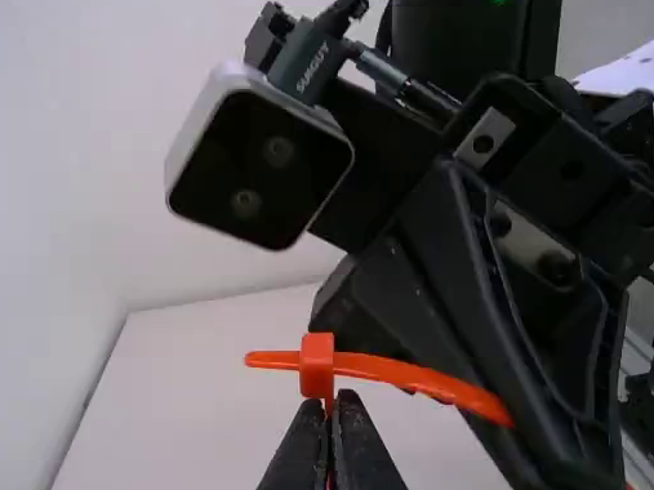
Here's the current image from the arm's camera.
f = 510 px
Is point (441, 84) nearer than 15 cm to the camera or not? Answer yes or no. No.
Looking at this photo, what's the depth of point (354, 401)? No need to be exact. Tell me briefly. 9 cm.
Tell me how far into the scene point (169, 486) sits, measured from the camera. No need to be exact. Tell me briefly. It's 61 cm away.
